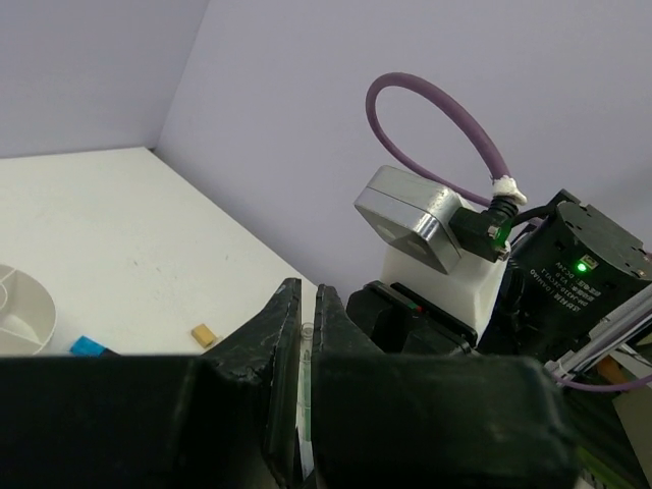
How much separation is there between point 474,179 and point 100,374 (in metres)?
0.77

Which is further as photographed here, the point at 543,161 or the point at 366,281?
the point at 366,281

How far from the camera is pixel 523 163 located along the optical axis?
689mm

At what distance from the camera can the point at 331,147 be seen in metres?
0.81

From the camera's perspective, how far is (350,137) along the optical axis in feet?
2.60

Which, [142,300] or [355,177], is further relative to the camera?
[355,177]

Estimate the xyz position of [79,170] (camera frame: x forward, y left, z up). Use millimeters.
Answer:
(750, 466, 147)

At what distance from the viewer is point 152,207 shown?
77.9 centimetres

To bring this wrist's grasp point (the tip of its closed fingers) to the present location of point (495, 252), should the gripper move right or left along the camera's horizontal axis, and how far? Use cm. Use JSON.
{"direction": "right", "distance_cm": 7.3}

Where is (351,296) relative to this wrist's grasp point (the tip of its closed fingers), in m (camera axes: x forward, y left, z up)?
(0.045, -0.019, -0.007)

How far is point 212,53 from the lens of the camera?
2.796 feet

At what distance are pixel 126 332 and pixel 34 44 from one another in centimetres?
45.9

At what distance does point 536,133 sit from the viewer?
26.25 inches

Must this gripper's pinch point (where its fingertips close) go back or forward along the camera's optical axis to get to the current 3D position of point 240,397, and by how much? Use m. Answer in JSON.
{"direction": "back", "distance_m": 0.105}

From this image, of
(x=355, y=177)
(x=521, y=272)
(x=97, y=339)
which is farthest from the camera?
(x=355, y=177)

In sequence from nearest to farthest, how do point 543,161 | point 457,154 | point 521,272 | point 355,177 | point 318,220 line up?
point 521,272 → point 543,161 → point 457,154 → point 355,177 → point 318,220

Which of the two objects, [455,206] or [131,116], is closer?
[455,206]

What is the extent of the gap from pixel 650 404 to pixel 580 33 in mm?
3125

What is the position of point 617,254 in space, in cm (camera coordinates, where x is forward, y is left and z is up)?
(19.0, -14.0, -0.3)

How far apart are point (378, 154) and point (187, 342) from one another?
0.49m

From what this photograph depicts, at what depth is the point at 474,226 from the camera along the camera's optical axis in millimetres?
151

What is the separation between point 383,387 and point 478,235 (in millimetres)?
131

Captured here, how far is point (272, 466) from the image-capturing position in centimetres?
7.1

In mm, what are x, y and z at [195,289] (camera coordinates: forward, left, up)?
(668, 219, -69)

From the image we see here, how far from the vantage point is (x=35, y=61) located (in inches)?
24.17

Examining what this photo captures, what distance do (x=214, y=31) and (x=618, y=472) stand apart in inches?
119.27

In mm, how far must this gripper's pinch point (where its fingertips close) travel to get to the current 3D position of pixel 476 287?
72
